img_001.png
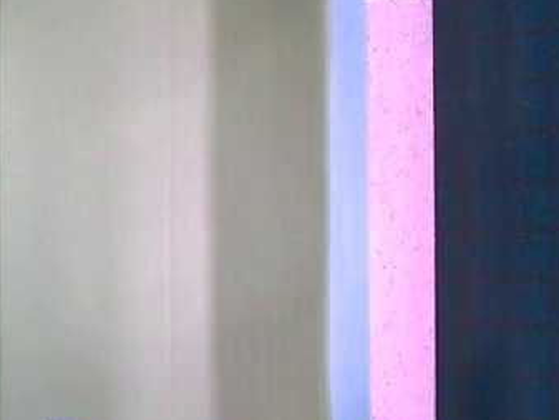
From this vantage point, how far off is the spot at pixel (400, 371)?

44.8 cm

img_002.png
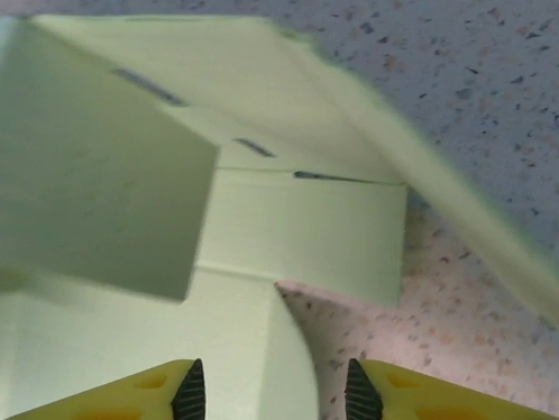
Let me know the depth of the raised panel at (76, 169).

7.4 cm

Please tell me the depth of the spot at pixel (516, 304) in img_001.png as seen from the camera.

49.3 cm

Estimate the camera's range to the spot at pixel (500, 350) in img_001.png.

49.8 cm

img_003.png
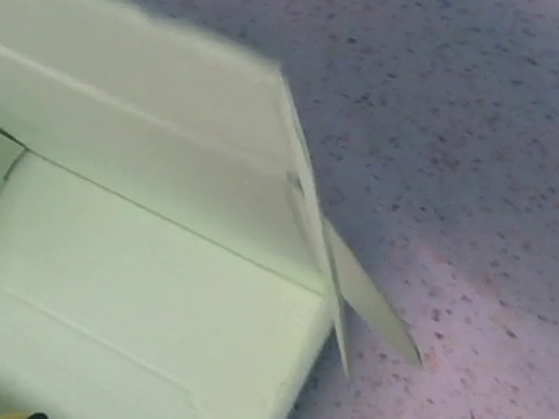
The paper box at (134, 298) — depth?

25.7 cm

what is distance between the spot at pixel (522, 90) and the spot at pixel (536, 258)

7.0 cm

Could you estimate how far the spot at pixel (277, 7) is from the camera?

28.5 cm

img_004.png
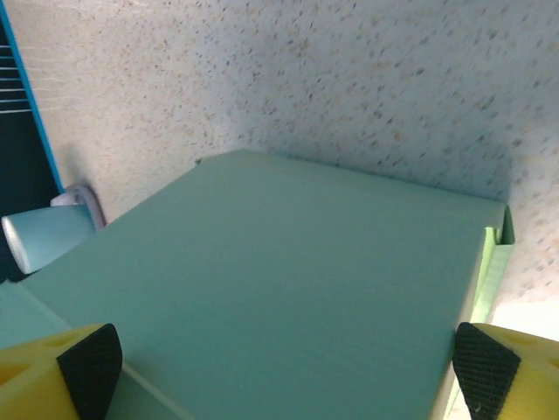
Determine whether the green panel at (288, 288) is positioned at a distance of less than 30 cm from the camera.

Yes

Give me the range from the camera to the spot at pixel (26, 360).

7.0 cm

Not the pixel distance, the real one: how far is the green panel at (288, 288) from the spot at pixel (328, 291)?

1.3 cm

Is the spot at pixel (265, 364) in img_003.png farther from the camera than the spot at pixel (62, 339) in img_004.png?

Yes

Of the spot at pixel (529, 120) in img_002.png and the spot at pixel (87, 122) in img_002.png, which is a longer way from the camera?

The spot at pixel (529, 120) in img_002.png

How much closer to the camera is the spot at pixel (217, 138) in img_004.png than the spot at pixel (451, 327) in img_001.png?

24.2 cm

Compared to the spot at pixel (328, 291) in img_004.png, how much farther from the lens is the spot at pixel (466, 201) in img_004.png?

4.2 cm

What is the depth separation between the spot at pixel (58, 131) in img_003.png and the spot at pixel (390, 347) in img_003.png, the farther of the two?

3.8 cm

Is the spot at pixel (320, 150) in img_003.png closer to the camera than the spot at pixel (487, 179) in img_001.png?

Yes

